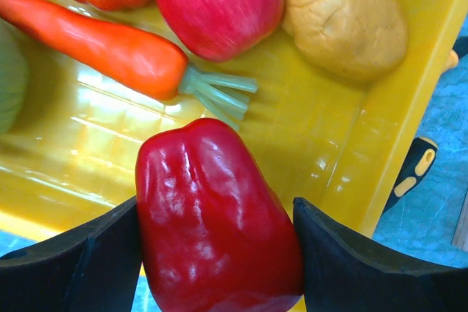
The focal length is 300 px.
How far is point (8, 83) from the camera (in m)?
0.176
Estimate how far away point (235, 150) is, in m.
0.119
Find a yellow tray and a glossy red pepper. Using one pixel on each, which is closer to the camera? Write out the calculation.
Yellow tray: pixel (328, 130), depth: about 24.3 cm
Glossy red pepper: pixel (222, 248), depth: about 11.0 cm
Comparison: 11.0 < 24.3
Closer to the camera: glossy red pepper
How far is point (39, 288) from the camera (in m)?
0.063
